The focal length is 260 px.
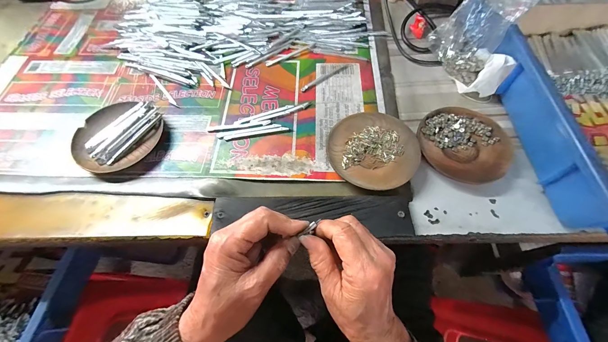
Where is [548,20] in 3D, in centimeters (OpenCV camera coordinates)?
(36.5, -22.4, 38.1)

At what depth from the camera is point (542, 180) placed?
0.309m

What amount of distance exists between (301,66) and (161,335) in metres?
0.391

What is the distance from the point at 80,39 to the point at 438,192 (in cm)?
64.5

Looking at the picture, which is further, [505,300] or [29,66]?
[505,300]

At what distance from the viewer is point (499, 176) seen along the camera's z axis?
0.311 metres

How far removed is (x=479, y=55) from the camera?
40.1cm

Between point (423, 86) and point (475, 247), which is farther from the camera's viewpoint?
point (475, 247)

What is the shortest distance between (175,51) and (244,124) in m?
0.200

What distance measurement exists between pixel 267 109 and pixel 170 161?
15.3cm

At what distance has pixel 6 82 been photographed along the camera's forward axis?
1.370 feet

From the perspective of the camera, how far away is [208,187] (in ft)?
1.052

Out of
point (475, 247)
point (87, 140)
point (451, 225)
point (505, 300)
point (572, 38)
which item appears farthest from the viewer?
point (475, 247)

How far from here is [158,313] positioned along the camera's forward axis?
23.3 centimetres

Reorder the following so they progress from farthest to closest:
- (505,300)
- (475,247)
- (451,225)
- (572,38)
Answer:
1. (475,247)
2. (505,300)
3. (572,38)
4. (451,225)

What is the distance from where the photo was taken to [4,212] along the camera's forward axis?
0.310 meters

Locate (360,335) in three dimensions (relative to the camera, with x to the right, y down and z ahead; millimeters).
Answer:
(47, 136, 212)

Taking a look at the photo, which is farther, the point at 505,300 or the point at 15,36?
the point at 505,300

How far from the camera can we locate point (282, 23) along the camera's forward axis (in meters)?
0.449

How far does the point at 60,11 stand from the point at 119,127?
0.366 m

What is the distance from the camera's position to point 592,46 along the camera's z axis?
1.223ft

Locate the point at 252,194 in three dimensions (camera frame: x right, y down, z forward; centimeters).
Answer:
(-6.3, 2.9, 31.5)
